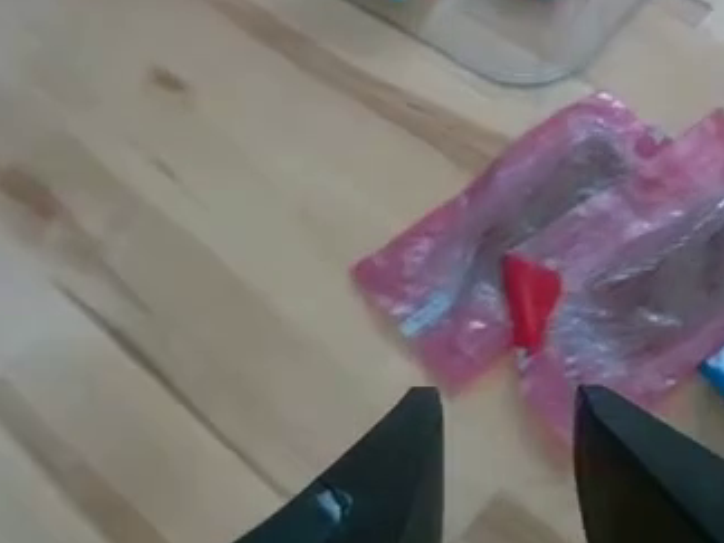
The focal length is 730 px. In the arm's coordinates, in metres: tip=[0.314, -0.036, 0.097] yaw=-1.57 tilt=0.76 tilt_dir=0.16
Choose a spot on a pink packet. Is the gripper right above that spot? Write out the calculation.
Pink packet: at (427, 280)
Spot straight below the gripper: (550, 508)
Gap right in the picture ≈ -0.037 m
Gap up in the picture ≈ 0.073 m
Picture right, in the arm's axes = (cos(yaw), sin(yaw)) = (cos(-1.57), sin(-1.57)) = (0.001, -1.000)
Picture up, in the arm's axes = (-sin(yaw), cos(yaw)) = (1.000, 0.001)
Move = gap right × picture right + gap up × picture up = -0.037 × (0.001, -1.000) + 0.073 × (1.000, 0.001) = (0.073, 0.037) m
New position = tip + move = (0.314, -0.036) + (0.073, 0.037) = (0.387, 0.001) m
Length of the move = √(0.073² + 0.037²) = 0.082 m
Lined up (within 0.02 m)? 0.082 ≥ 0.02, so no
